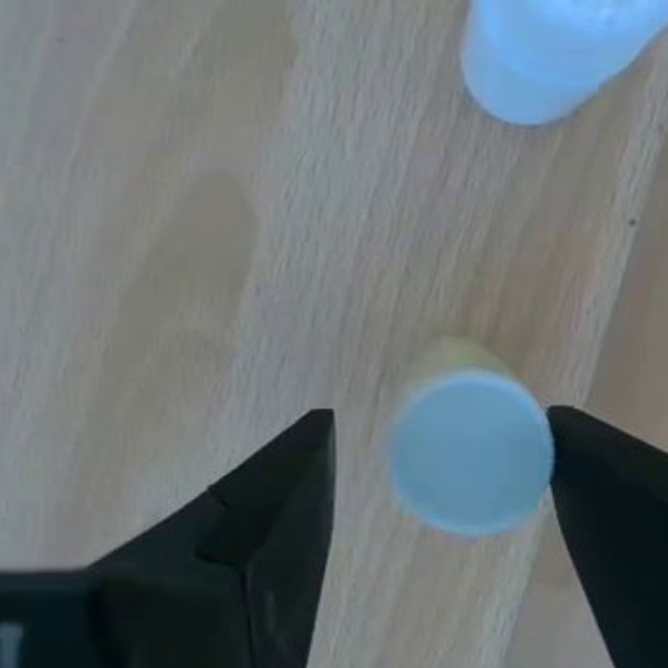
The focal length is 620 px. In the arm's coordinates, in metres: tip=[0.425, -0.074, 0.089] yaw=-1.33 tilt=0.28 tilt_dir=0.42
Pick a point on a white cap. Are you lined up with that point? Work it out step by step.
White cap: pixel (472, 451)
Spot straight below the gripper: (445, 439)
Gap right in the picture ≈ 0.003 m
Gap up in the picture ≈ 0.001 m
Picture right, in the arm's axes = (cos(yaw), sin(yaw)) = (cos(-1.33), sin(-1.33)) = (0.238, -0.971)
Picture up, in the arm's axes = (-sin(yaw), cos(yaw)) = (0.971, 0.238)
Move = gap right · picture right + gap up · picture up = 0.003 · (0.238, -0.971) + 0.001 · (0.971, 0.238) = (0.002, -0.003) m
Target = tip + move = (0.425, -0.074) + (0.002, -0.003) = (0.427, -0.077) m
Distance to move = √(0.002² + (-0.003)²) = 0.004 m
Lined up (within 0.02 m)? 0.004 < 0.02, so yes
